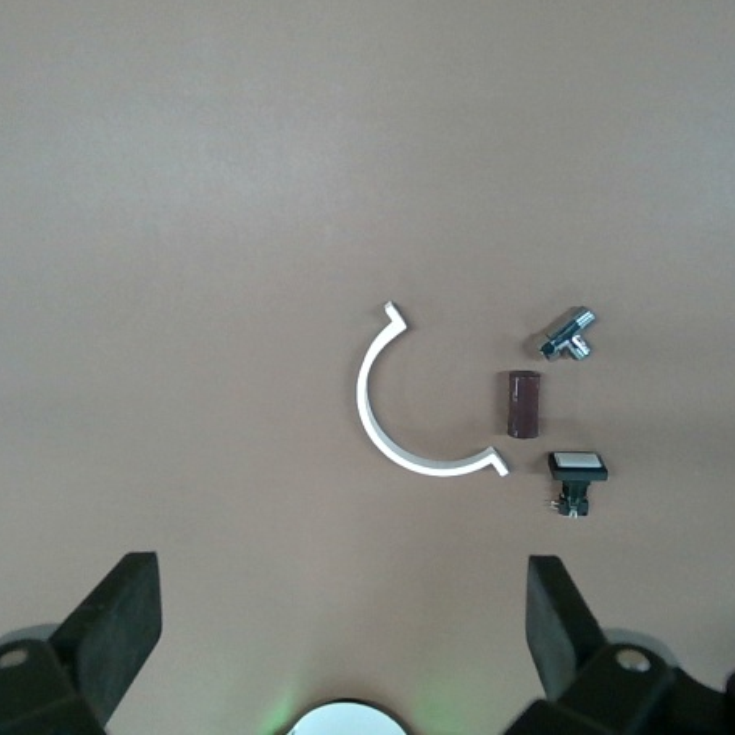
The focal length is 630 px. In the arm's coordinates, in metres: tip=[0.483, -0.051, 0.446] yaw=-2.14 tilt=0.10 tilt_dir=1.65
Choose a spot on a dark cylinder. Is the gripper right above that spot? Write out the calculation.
Dark cylinder: pixel (523, 424)
Where the gripper would land: (407, 350)
Gap right in the image ≈ 0.108 m
Gap up in the image ≈ -0.069 m
Image right, in the arm's axes = (cos(yaw), sin(yaw)) = (cos(-2.14), sin(-2.14)) = (-0.539, -0.842)
Image up, in the arm's axes = (-sin(yaw), cos(yaw)) = (0.842, -0.539)
Move = gap right × image right + gap up × image up = 0.108 × (-0.539, -0.842) + (-0.069) × (0.842, -0.539) = (-0.116, -0.054) m
Goal = tip + move = (0.483, -0.051) + (-0.116, -0.054) = (0.367, -0.105) m
Length of the move = √((-0.116)² + (-0.054)²) = 0.128 m
Lined up (within 0.02 m)? 0.128 ≥ 0.02, so no
